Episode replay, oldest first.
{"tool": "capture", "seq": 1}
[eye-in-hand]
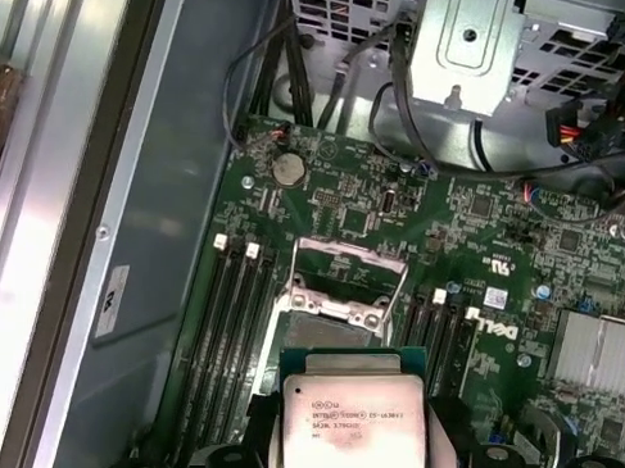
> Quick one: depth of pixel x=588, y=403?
12.1 inches
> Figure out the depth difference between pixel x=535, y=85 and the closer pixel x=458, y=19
3.1 inches
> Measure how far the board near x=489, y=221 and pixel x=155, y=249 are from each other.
7.8 inches
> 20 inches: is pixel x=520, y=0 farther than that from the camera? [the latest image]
no
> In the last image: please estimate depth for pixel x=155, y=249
9.8 inches
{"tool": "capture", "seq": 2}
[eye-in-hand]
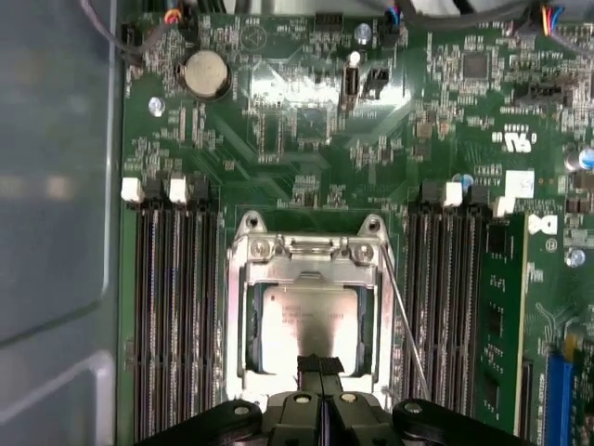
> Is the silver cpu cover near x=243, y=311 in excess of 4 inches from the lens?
yes
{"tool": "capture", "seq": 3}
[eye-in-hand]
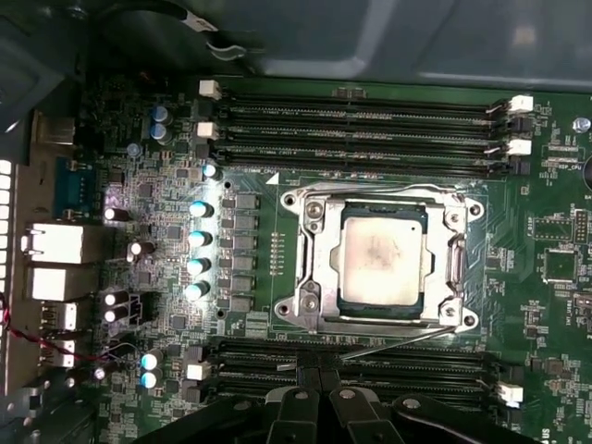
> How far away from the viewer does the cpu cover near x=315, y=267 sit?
7.1 inches
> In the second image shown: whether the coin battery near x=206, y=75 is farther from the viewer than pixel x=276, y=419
yes
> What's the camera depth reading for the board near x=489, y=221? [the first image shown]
12.4 inches
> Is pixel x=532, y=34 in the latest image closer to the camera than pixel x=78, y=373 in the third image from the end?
yes
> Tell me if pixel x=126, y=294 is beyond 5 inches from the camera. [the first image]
yes
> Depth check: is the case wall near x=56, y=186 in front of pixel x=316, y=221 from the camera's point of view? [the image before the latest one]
yes
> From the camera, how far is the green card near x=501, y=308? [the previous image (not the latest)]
5.8 inches
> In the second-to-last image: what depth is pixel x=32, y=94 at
4.7 inches
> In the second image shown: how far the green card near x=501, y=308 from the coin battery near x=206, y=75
6.3 inches
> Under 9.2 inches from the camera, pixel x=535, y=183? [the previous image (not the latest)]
yes
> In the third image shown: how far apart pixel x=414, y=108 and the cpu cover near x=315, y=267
3.7 inches
